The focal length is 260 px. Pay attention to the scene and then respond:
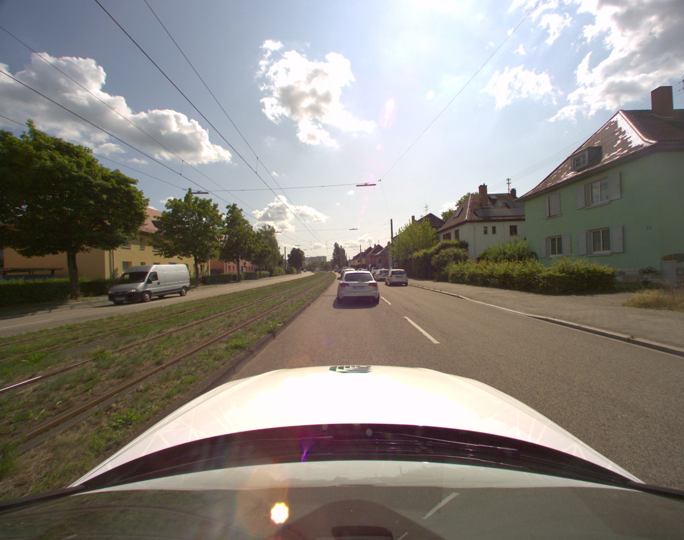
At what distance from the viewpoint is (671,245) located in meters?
12.6

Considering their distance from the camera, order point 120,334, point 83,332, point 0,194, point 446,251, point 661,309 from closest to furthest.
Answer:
point 120,334, point 83,332, point 661,309, point 0,194, point 446,251

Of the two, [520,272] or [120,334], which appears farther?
[520,272]

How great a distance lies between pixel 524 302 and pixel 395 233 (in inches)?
1188

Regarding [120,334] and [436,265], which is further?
[436,265]

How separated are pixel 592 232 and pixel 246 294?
72.1 ft

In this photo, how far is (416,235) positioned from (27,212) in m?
39.0

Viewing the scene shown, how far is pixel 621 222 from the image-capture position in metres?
14.3

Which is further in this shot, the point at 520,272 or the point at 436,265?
the point at 436,265

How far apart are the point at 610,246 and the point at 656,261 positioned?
2.54 meters

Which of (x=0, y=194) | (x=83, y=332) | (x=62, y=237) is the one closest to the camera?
(x=83, y=332)

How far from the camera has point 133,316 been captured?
8384 millimetres

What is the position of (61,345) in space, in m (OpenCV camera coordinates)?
(-5.56, 1.49, 4.99)

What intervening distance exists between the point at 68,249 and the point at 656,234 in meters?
33.0

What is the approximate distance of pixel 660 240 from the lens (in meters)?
12.6

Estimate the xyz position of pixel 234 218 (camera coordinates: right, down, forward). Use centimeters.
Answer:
(-1853, -823, 4228)

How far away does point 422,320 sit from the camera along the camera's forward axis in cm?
752

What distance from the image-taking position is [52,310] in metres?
13.7

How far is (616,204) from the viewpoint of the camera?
14.5 metres

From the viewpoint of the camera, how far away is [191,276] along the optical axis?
68.6 ft

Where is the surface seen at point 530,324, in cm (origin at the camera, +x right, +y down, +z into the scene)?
(484, 147, 675)

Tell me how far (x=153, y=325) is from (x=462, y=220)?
1308 inches

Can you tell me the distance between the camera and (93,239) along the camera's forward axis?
1608 centimetres
